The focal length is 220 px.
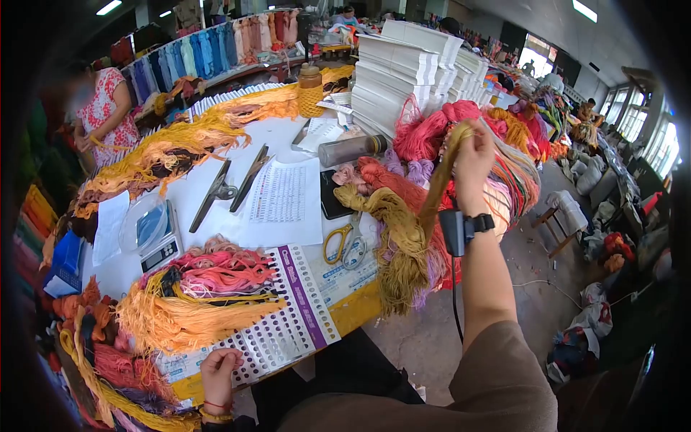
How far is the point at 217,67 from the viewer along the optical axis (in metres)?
1.65

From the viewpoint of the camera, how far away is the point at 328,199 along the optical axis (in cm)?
59.4

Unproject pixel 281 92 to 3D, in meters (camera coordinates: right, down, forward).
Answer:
(-0.302, -0.573, 0.853)

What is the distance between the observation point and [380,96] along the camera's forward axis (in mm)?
613

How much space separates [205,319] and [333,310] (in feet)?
0.91

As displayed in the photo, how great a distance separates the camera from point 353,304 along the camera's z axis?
43.5cm

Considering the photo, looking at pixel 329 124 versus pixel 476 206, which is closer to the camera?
pixel 476 206

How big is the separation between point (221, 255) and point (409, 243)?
1.355ft

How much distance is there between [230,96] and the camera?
0.86 m

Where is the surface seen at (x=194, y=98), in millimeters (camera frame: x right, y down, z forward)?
(-1497, -1173, 1532)

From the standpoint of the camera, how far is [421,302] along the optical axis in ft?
1.46

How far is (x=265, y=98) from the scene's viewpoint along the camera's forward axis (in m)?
0.81

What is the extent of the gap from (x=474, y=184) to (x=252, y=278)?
453mm

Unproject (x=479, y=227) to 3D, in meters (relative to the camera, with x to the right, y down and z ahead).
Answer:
(0.195, 0.012, 0.289)

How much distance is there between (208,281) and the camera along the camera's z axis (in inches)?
15.51

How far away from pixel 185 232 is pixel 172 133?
45.2 centimetres

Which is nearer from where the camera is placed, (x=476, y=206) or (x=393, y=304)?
(x=476, y=206)

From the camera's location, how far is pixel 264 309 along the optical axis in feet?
1.32

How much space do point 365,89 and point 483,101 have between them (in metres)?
0.57

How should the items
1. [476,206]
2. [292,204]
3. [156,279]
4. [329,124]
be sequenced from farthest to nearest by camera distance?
[329,124] → [292,204] → [156,279] → [476,206]

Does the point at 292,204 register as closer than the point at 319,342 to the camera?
No

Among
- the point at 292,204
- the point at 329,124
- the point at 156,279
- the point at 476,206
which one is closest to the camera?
the point at 476,206

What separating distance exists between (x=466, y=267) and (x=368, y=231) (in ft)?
0.91
